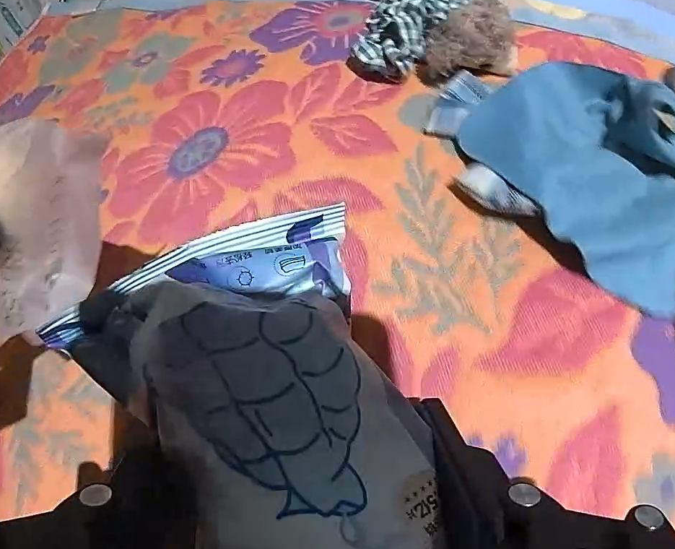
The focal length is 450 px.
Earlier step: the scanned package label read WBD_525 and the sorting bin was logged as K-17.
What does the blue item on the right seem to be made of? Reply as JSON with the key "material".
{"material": "fabric"}
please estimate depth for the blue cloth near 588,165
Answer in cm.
about 15.5 centimetres
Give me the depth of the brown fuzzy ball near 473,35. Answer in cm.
about 18.2 centimetres
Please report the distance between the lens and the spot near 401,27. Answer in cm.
about 18.8 centimetres
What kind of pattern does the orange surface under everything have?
It has a pattern of large flowers and leaves.
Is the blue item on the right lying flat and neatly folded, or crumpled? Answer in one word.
Crumpled
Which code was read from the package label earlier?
The package label read WBD_525.
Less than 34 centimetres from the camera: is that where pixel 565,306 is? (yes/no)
yes
